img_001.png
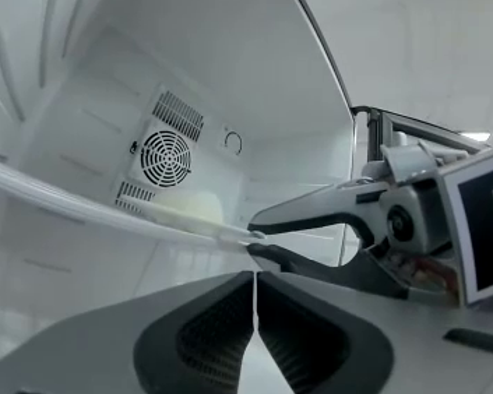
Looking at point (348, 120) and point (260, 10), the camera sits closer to point (260, 10).
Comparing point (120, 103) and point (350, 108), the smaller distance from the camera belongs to point (120, 103).
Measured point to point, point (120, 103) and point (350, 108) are 35 cm apart.
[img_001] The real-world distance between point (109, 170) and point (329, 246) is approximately 31 cm.
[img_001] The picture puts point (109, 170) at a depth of 23 cm.
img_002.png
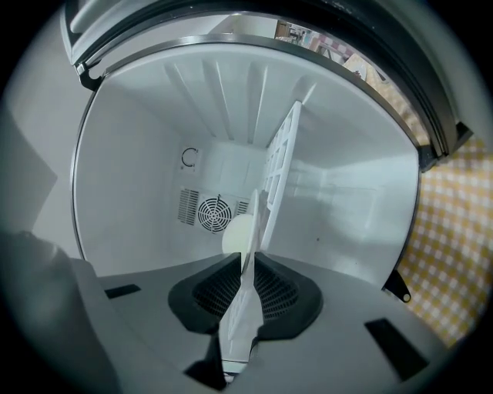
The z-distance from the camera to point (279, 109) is 11 cm.
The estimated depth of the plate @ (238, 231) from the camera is 16 cm.
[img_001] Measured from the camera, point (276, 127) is 38 cm away.
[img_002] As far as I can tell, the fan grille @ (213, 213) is 26 cm from the camera.
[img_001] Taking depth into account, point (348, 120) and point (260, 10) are 23 cm apart.
